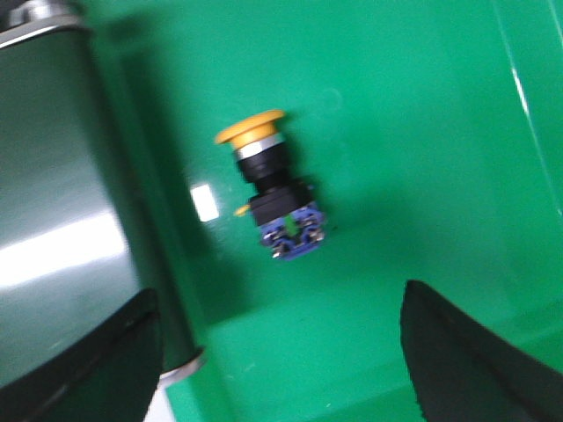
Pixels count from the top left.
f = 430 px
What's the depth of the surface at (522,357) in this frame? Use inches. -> 3.1 in.
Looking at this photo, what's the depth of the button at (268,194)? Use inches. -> 8.9 in.
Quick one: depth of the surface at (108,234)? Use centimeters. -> 18.6 cm.
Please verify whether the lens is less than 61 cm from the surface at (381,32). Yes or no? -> Yes.
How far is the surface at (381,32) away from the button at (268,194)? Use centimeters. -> 12.0 cm.
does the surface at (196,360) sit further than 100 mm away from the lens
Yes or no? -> Yes.
